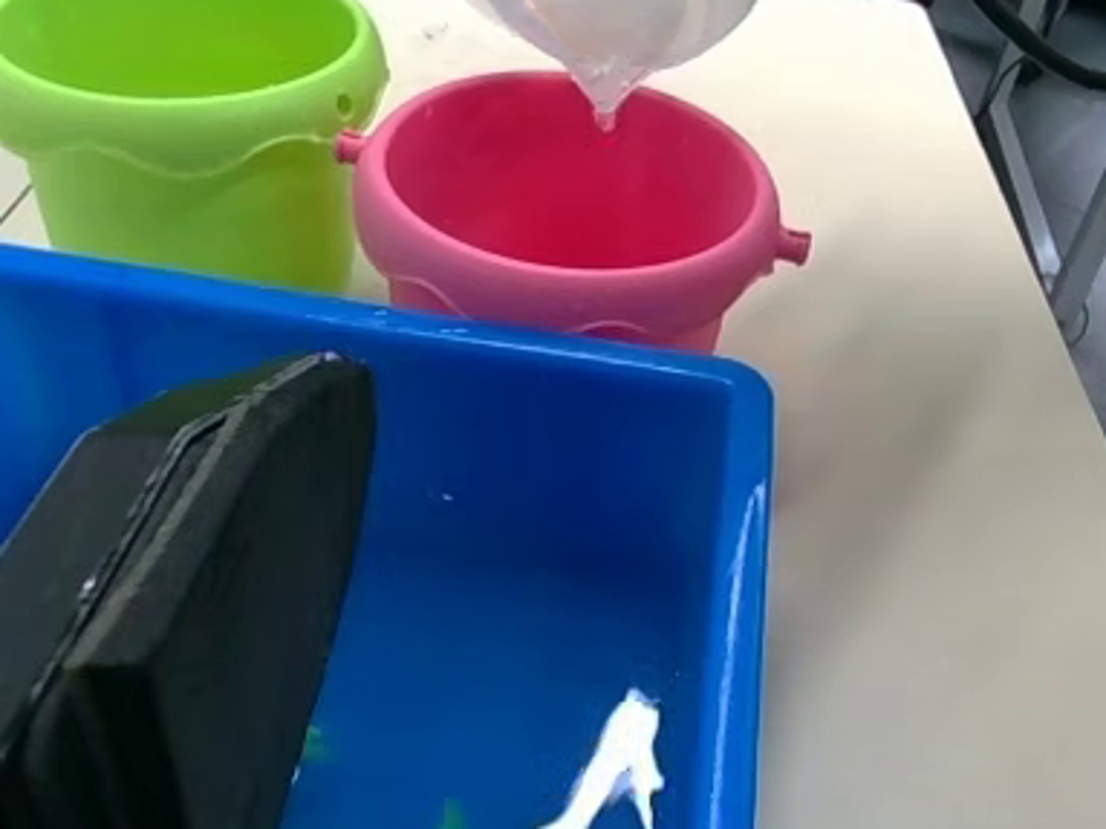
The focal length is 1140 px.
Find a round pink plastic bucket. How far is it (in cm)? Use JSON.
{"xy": [506, 209], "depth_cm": 33.5}
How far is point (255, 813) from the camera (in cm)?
7.1
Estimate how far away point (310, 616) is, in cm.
8.1
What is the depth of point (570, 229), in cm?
34.4
